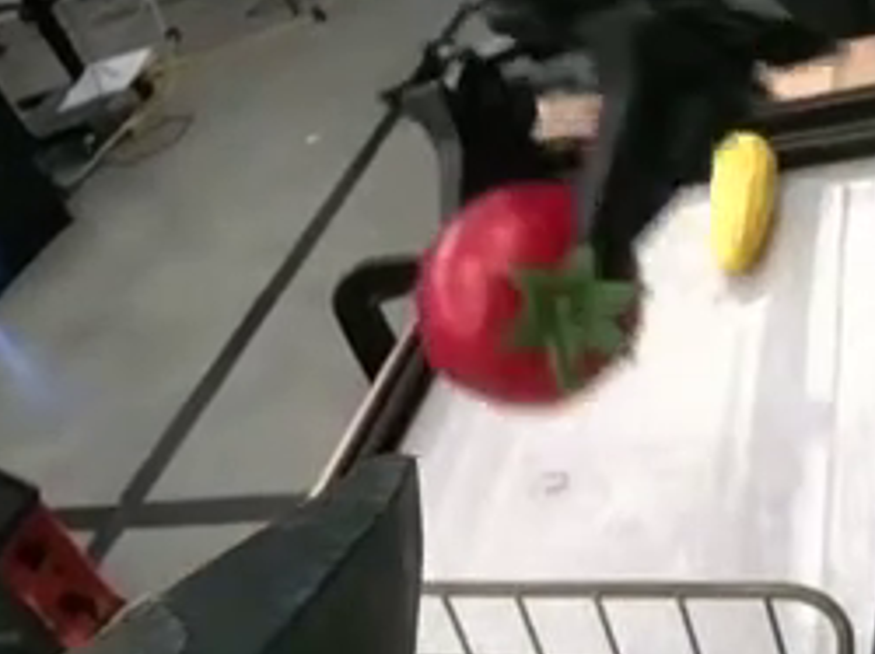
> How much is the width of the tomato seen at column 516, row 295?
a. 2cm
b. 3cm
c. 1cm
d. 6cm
d. 6cm
